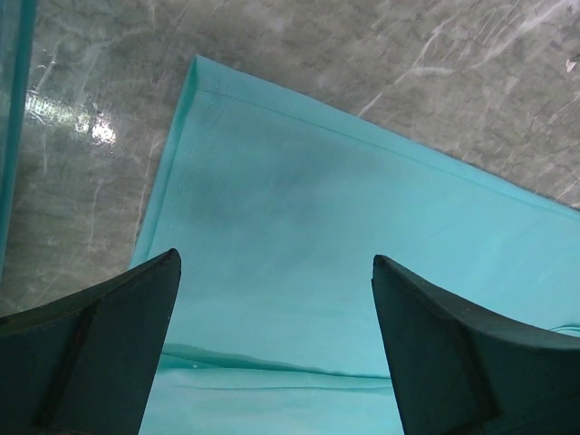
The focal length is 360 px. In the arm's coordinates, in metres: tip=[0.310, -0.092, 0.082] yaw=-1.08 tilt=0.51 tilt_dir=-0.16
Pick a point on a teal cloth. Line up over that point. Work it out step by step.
Teal cloth: pixel (281, 190)
Going straight down, the gripper lands at: (240, 195)
Gap right in the image ≈ 0.025 m
Gap up in the image ≈ 0.000 m
Image right, in the arm's axes = (cos(yaw), sin(yaw)) = (cos(-1.08), sin(-1.08)) = (0.471, -0.882)
Image up, in the arm's axes = (-sin(yaw), cos(yaw)) = (0.882, 0.471)
Move = gap right · image right + gap up · image up = 0.025 · (0.471, -0.882) + 0.000 · (0.882, 0.471) = (0.012, -0.022) m
Target = tip + move = (0.310, -0.092) + (0.012, -0.022) = (0.322, -0.114) m
Length of the move = √(0.012² + (-0.022)²) = 0.025 m
Already lined up (within 0.02 m)? 0.025 ≥ 0.02, so no
